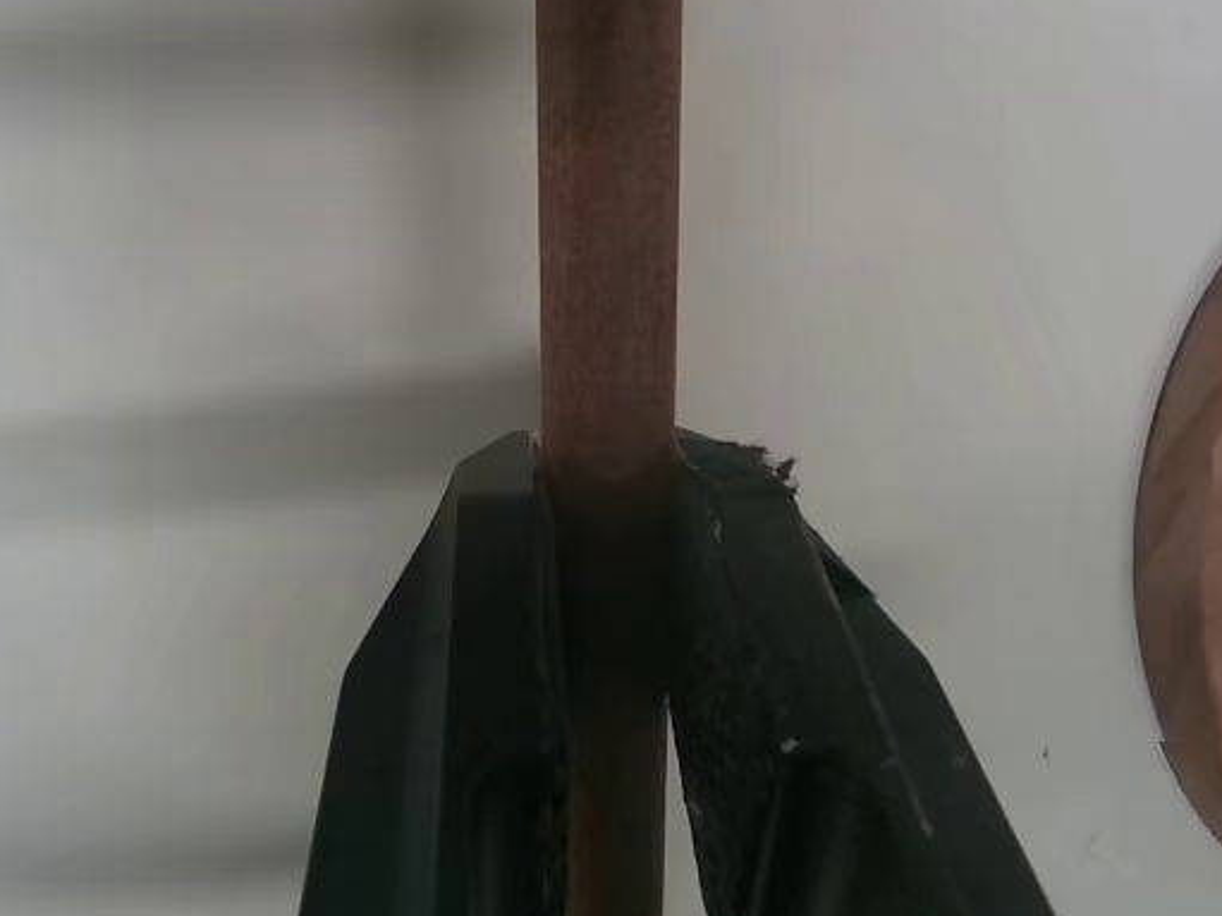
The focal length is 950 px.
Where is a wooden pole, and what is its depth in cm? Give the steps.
Location: (608, 154)
Edge pixels: (541, 370), (675, 370)
Size in the image = 675 - 541 = 134 px
Real size ≈ 1.2 cm
Depth = focal length * real size / size in the image = 950 * 1.2 / 134 = 8.5 cm
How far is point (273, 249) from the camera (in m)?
0.126
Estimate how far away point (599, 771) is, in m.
0.088
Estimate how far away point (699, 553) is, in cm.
7.6
